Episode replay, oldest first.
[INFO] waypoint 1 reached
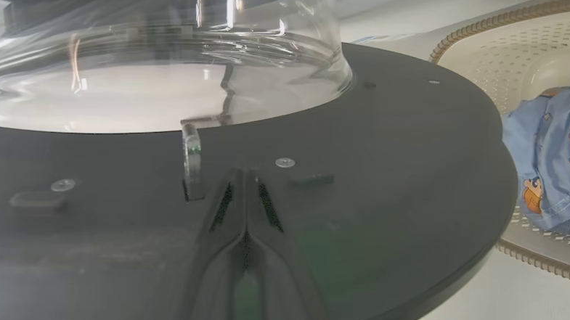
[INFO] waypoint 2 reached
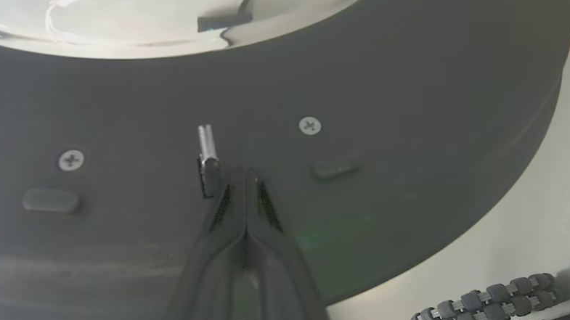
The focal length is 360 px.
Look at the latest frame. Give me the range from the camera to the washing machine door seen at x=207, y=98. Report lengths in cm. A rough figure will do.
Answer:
About 12 cm from the camera.
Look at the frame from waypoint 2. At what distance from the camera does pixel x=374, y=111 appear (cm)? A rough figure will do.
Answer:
Roughly 12 cm from the viewpoint.
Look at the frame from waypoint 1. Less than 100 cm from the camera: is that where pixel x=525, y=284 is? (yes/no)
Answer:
yes
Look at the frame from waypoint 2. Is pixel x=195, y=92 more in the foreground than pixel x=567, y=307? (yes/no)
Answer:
yes
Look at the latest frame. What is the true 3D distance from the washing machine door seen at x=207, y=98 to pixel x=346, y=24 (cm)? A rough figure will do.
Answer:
Looks like 6 cm.
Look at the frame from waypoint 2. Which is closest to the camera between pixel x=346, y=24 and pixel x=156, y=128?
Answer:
Pixel x=156, y=128.
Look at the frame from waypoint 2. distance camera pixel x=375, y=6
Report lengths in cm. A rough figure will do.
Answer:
About 14 cm.
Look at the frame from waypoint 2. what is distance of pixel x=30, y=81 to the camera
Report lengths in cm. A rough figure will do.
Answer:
11 cm.
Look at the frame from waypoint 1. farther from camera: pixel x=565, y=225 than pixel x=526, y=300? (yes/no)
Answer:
no
